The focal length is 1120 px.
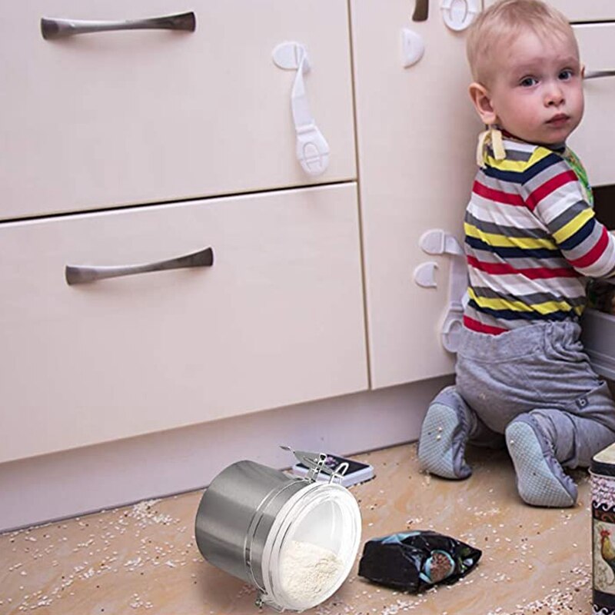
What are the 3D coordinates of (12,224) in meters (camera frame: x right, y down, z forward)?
(-0.34, -0.10, 1.31)

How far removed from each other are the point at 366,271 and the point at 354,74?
0.26 meters

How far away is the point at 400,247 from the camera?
1523mm

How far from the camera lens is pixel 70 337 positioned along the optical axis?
136 cm

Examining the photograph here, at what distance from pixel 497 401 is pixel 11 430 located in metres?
0.61

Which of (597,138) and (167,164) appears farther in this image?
(597,138)

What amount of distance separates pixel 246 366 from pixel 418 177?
13.6 inches

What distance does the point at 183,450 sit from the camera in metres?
1.49

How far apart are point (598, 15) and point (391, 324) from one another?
20.7 inches

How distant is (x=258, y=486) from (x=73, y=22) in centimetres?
57

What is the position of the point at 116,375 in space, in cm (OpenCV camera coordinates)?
(-24, 8, 139)

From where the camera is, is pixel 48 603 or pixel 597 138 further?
pixel 597 138

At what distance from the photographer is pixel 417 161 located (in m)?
1.51

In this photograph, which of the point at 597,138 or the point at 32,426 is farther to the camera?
the point at 597,138

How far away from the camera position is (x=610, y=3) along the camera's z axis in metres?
1.58

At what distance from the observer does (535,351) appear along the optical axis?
143 centimetres

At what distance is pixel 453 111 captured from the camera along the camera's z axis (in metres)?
1.52

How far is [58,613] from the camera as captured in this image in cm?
118

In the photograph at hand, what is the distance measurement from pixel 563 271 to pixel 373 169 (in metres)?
0.28

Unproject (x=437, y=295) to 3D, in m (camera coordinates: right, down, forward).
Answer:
(0.18, -0.02, 1.56)

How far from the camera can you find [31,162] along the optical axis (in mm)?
1302
